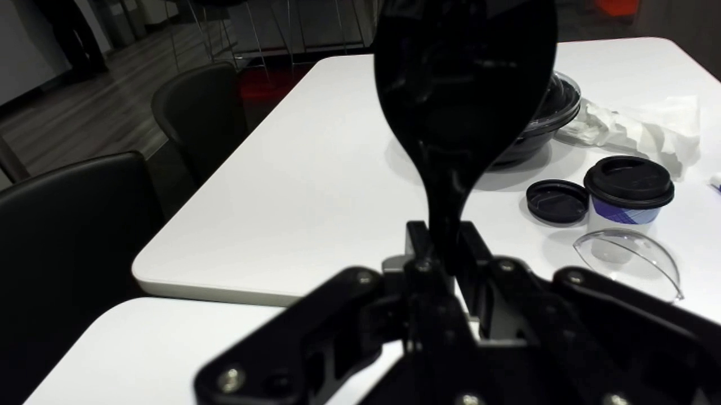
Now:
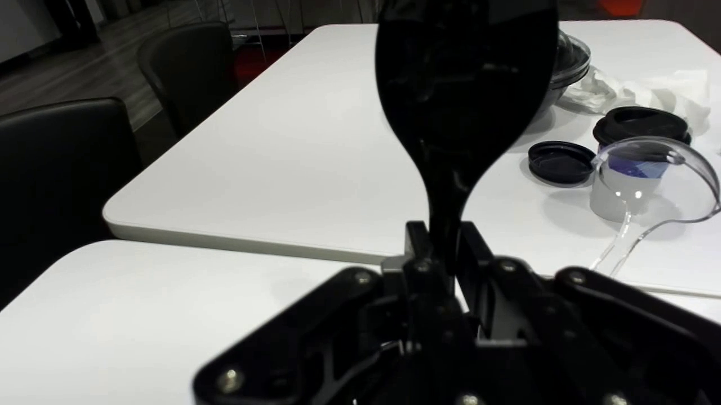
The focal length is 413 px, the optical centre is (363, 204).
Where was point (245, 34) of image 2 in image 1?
[248, 56]
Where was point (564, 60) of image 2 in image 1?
[556, 99]
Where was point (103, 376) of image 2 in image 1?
out of view
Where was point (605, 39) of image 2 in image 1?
[599, 61]
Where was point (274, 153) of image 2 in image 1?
[286, 200]
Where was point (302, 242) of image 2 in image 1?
hidden
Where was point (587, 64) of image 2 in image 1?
[578, 104]
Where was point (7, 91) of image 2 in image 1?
[22, 126]
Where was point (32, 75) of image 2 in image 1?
[46, 108]
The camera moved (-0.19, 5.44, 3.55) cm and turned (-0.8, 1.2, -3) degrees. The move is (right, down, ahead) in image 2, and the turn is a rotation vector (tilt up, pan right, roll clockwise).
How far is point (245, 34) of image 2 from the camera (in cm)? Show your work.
In image 1: (248, 56)
Lens distortion: small
Without the rotation = (248, 56) rotated by (0.8, -1.2, 3) degrees = (246, 42)
Disparity in y = 42 − 34 = 8 px, too small to triangulate
Estimated depth ≈ 325.6 cm
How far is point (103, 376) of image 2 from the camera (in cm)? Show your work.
In image 1: out of view, so can't triangulate
Estimated depth ≈ 34.3 cm
